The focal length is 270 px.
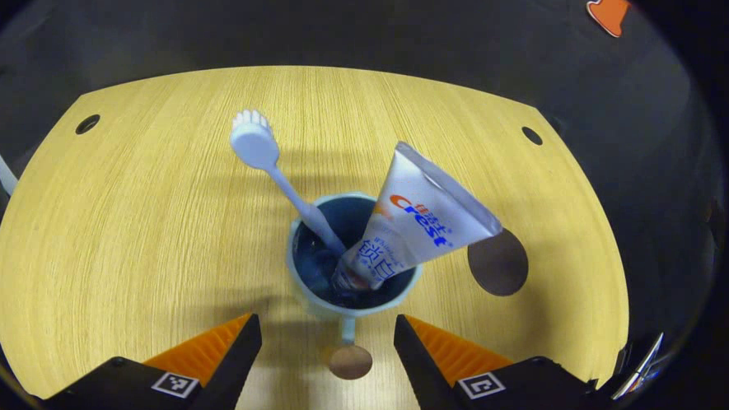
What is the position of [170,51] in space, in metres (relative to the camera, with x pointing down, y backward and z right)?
(-0.366, -0.338, -0.379)

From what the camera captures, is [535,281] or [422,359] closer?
[422,359]

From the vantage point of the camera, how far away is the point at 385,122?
1.366 feet

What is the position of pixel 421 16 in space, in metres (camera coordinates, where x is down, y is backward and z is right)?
(-0.410, -0.379, 0.128)

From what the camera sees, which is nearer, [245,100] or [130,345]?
[130,345]

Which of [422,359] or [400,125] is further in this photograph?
[400,125]

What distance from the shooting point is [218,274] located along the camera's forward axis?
23.8 cm

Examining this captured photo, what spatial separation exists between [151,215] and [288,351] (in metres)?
0.247

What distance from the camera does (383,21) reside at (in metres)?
0.389

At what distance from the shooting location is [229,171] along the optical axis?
1.006 feet

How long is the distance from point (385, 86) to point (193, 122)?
0.364m

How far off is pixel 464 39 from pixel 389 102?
25.7cm

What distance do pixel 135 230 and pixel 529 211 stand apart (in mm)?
580

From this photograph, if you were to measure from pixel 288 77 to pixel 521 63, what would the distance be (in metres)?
0.557

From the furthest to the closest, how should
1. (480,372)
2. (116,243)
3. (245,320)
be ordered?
(116,243) → (245,320) → (480,372)

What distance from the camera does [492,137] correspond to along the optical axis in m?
0.470

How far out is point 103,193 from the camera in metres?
0.241

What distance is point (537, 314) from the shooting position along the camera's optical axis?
0.941 feet

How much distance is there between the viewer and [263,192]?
0.302 meters

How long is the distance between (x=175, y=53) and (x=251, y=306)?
0.557m

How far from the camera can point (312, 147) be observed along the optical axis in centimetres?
35.5

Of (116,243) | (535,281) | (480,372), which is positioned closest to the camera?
(480,372)

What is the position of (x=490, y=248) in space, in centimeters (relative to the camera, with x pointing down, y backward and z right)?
(6.5, -32.6, 17.3)
